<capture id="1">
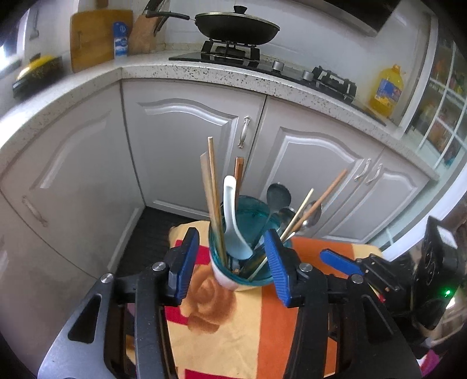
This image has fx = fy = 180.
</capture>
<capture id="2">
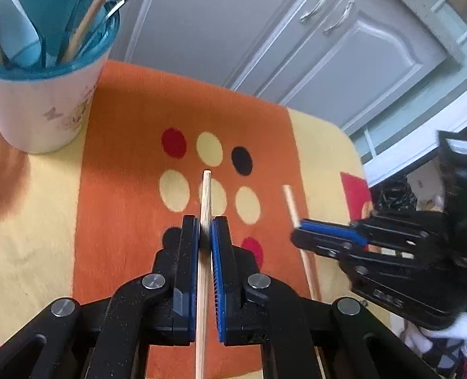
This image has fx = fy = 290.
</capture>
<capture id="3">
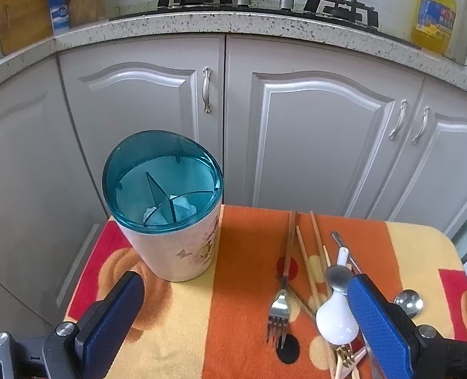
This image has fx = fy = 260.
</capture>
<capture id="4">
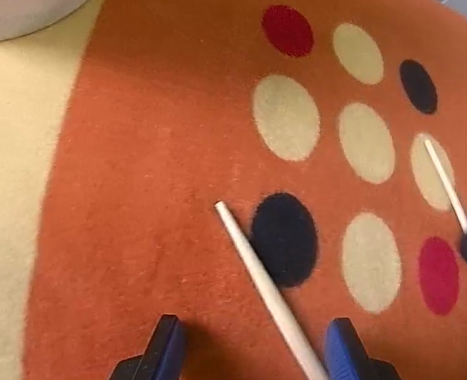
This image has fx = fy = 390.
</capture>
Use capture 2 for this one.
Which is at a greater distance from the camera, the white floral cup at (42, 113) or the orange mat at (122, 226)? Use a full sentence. For the white floral cup at (42, 113) versus the orange mat at (122, 226), the deeper object is the orange mat.
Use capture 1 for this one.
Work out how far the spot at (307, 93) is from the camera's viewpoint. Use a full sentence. The image puts the spot at (307, 93) at a depth of 37.1 cm.
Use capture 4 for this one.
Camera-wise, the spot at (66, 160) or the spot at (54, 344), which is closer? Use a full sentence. Of the spot at (54, 344) and the spot at (66, 160), the one nearer the lens is the spot at (54, 344).
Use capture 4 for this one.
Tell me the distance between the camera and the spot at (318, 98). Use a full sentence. Looking through the camera, the spot at (318, 98) is about 17.3 cm away.
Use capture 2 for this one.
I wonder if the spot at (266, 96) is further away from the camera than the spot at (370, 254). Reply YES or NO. YES
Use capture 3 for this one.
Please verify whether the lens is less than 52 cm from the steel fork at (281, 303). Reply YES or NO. YES
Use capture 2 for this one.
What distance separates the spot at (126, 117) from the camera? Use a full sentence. The z-distance from the camera to the spot at (126, 117) is 27.7 cm.
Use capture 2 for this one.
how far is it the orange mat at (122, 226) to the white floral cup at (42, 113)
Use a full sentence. Measured point to point, the orange mat at (122, 226) and the white floral cup at (42, 113) are 11.6 cm apart.
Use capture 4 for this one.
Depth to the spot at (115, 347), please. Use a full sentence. Measured from the camera, the spot at (115, 347) is 11.6 cm away.
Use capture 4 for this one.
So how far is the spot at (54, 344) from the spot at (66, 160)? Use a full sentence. Measured in 3D, the distance from the spot at (54, 344) to the spot at (66, 160) is 6.5 cm.
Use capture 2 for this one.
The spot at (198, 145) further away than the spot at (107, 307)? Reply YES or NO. YES
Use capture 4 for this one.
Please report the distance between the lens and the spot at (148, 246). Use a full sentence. The distance from the camera to the spot at (148, 246) comes out to 13.1 cm.
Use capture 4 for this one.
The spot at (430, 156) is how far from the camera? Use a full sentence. Looking through the camera, the spot at (430, 156) is about 18.2 cm away.
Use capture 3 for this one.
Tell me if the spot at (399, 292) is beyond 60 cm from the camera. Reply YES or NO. NO
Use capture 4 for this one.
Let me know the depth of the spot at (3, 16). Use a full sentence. The spot at (3, 16) is at a depth of 12.9 cm.
